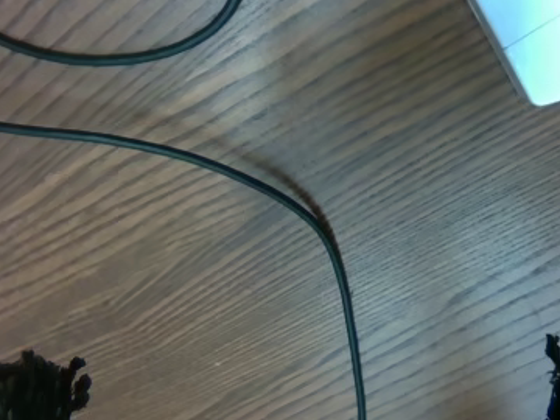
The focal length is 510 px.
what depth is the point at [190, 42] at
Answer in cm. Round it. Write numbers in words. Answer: Twenty-two centimetres.
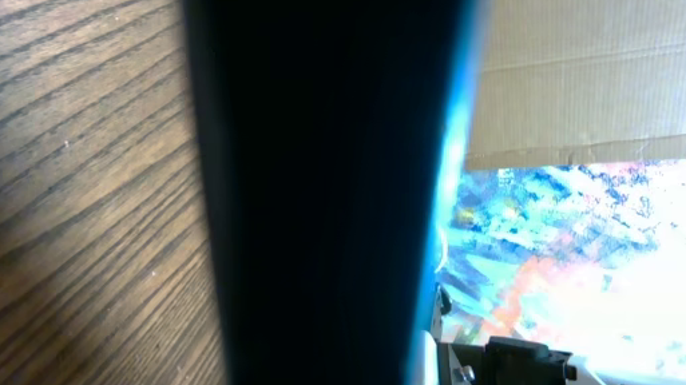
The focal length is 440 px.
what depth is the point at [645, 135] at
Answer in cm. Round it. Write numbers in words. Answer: Eighty-three centimetres.
